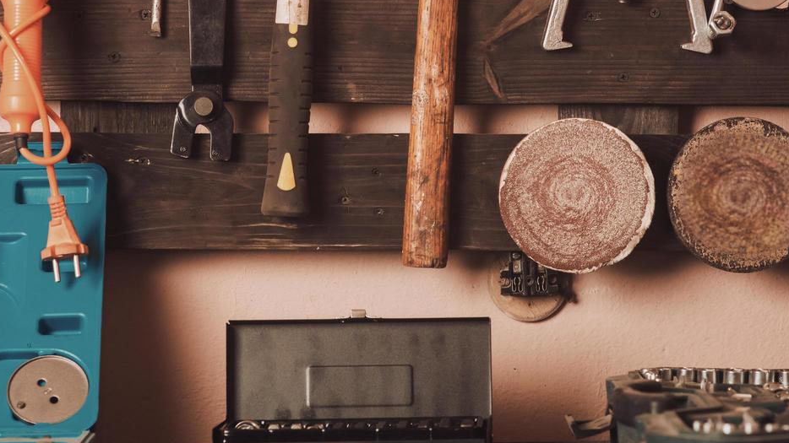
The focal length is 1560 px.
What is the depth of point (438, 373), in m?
1.19
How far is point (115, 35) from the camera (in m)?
1.28
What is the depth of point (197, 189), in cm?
127.6
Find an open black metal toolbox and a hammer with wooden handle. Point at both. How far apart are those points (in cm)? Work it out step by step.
Open black metal toolbox: pixel (356, 396), depth ≈ 118.9 cm
Hammer with wooden handle: pixel (435, 47), depth ≈ 124.3 cm
Gap in the image plane ≈ 27.6 cm
Depth gap = 124.3 - 118.9 = 5.4 cm
Total distance = √(gap in the image plane² + depth gap²) = √(27.6² + 5.4²) = 28.1 cm
